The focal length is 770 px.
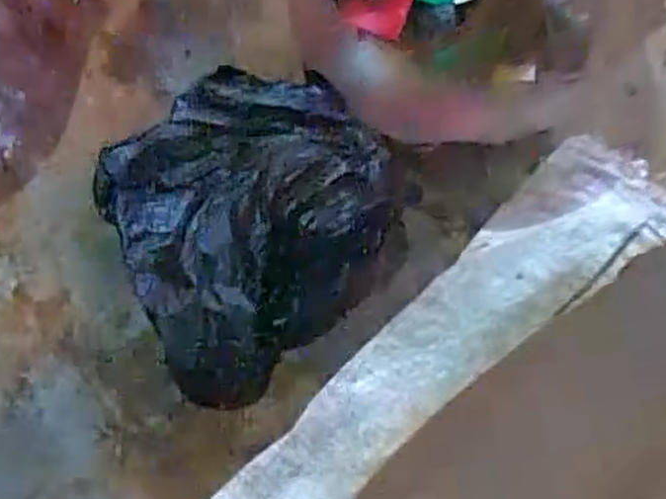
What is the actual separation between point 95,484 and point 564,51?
46.2 centimetres

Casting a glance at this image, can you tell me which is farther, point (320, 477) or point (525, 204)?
point (525, 204)

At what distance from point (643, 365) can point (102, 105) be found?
40.0 cm

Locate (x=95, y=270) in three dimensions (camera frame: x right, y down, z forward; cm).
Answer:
(-16.9, 1.5, 52.8)

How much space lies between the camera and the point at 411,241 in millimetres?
561

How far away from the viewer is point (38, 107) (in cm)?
56.9

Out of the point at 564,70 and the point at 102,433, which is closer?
the point at 102,433

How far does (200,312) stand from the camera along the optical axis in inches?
20.61

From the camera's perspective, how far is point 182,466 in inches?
20.49

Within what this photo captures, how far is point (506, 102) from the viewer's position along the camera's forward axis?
1.989ft

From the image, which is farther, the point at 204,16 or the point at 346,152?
the point at 204,16

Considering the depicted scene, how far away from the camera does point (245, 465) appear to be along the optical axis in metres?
0.523

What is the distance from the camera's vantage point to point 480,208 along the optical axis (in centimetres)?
58.3

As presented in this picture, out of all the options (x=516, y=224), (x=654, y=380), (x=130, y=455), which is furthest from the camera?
(x=516, y=224)

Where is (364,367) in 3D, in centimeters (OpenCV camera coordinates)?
(1.8, 8.0, 55.0)

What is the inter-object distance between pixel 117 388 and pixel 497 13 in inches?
15.67

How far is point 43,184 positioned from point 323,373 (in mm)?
248

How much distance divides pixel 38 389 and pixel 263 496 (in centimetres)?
17.0

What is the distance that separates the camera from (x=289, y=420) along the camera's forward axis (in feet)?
1.755

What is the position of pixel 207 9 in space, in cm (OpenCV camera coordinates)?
(-10.5, -19.8, 61.5)

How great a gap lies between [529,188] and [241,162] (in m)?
0.213

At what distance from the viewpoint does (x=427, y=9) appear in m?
0.603

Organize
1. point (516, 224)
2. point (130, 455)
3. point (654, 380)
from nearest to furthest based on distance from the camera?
point (654, 380) → point (130, 455) → point (516, 224)
